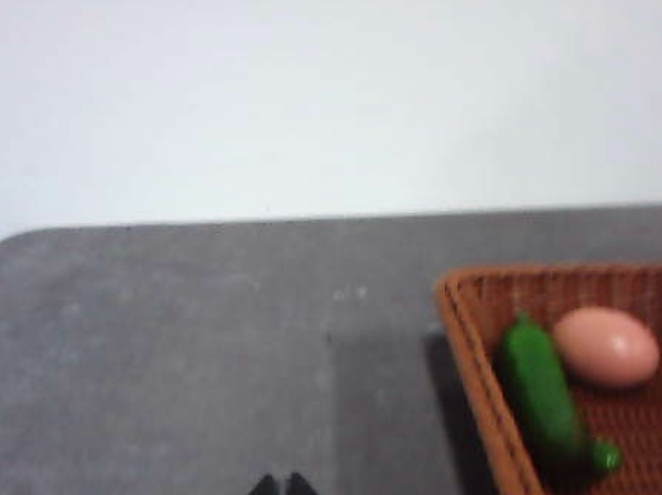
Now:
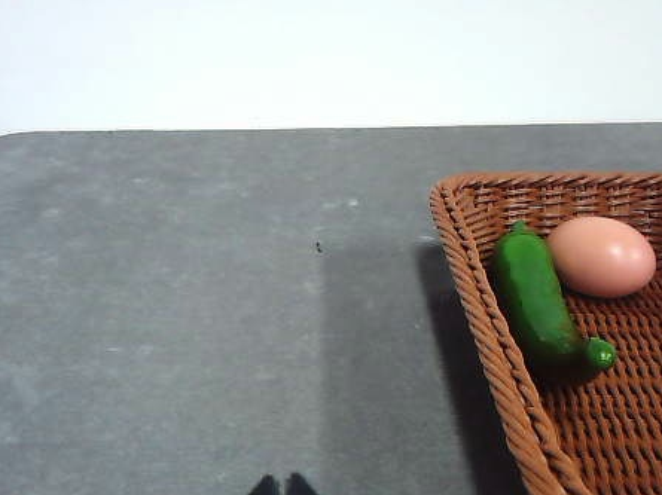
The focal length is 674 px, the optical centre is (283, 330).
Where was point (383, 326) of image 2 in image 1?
[394, 420]
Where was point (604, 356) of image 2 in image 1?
[610, 458]
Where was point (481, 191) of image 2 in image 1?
[484, 284]
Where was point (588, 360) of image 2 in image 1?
[595, 462]
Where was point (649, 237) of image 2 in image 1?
[652, 327]
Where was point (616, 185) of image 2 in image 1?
[617, 276]
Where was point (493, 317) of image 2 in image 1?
[500, 417]
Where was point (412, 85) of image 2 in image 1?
[416, 175]
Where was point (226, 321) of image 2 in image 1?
[240, 418]
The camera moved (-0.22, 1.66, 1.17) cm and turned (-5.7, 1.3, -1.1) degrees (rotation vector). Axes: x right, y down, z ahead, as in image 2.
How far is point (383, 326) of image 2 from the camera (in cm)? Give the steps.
Match in image 1: (394, 420)
Lens distortion: small
Without the rotation = (394, 420) rotated by (5.7, -1.3, 1.1) degrees = (376, 354)
Parallax in y = 354 − 326 = 28 px
Pixels from centre = 354 − 330 = 24 px
Depth = (focal length × move down − pixels from centre × move ahead) / parallax = (674 × 1.66 − 24 × 1.17) / 28 = (1118.84 − 28.08) / 28 = 1090.76 / 28 = 39.0 cm
